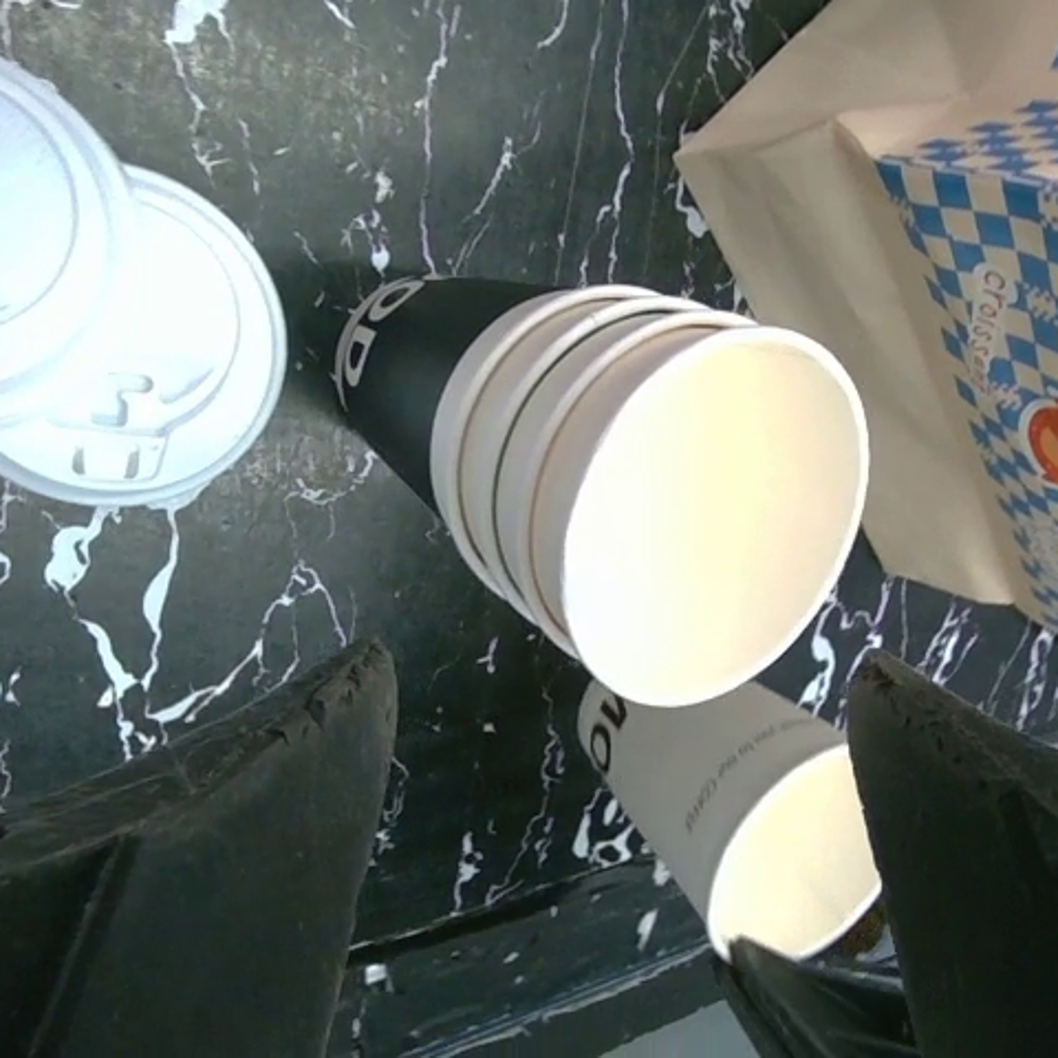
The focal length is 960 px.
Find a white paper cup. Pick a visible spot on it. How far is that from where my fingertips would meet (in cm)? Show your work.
Where the fingertips would meet: at (617, 652), depth ≈ 14.9 cm
White paper cup: at (730, 781), depth ≈ 30.2 cm
Ahead = object depth − fingertip depth = 30.2 − 14.9 = 15.3 cm
Right of the fingertips ≈ 3.3 cm
Down from the fingertips ≈ 5.9 cm
Distance = √(ahead² + right² + down²) = √(15.3² + 3.3² + 5.9²) = 16.7 cm
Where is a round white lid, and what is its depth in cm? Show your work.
Position in the image: (159, 419)
Edges: (72, 501), (237, 230)
Span in the image = √((237 − 72)² + (501 − 230)²) = 317 px
True span ≈ 8.3 cm
Depth = focal length × true span / span in the image = 960 × 8.3 / 317 = 25.1 cm
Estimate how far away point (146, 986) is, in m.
0.073
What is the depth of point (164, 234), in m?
0.239
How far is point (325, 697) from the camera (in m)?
0.114
